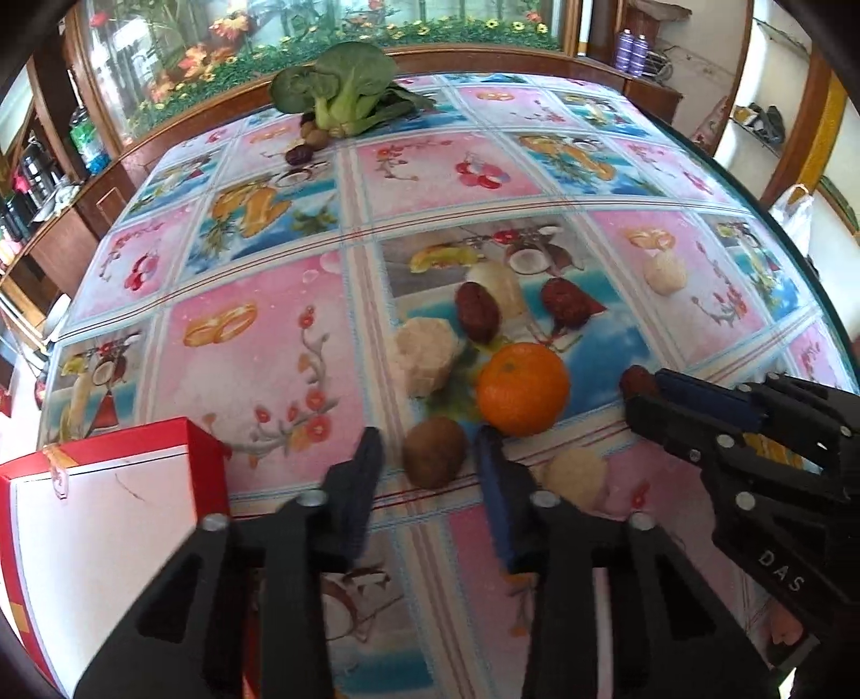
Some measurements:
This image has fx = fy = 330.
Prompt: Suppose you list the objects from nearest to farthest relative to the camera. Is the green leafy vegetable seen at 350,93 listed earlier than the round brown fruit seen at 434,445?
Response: no

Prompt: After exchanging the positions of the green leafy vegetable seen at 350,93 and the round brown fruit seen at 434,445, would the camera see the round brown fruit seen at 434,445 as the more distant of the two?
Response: yes

